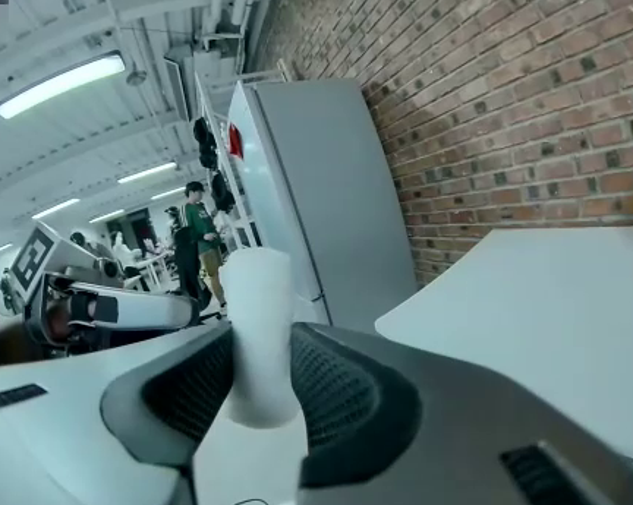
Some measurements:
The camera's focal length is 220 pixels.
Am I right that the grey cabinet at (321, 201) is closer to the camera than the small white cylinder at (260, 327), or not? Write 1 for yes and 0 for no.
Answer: 0
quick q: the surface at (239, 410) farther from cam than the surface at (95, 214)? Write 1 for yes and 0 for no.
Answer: 0
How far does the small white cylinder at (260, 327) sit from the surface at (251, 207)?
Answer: It's about 113.6 cm.
